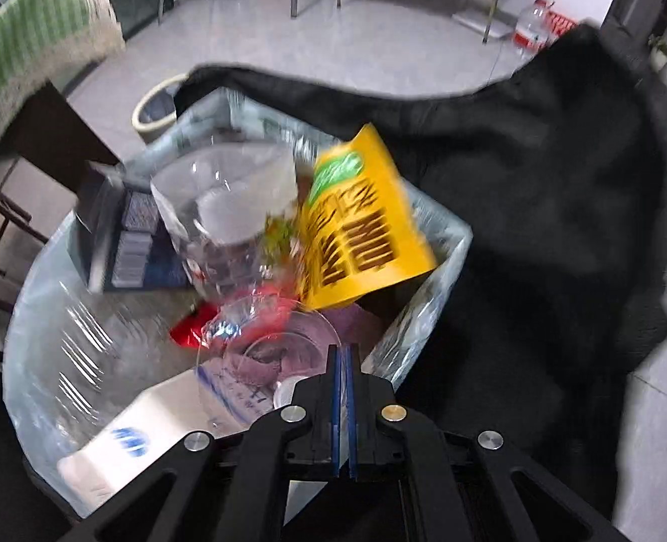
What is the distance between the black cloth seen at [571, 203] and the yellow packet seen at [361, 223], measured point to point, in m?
0.135
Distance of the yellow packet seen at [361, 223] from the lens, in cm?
11.4
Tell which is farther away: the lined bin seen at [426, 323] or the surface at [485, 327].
surface at [485, 327]
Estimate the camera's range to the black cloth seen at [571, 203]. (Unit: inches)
5.5
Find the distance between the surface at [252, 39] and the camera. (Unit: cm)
119.5
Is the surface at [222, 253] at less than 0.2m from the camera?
yes
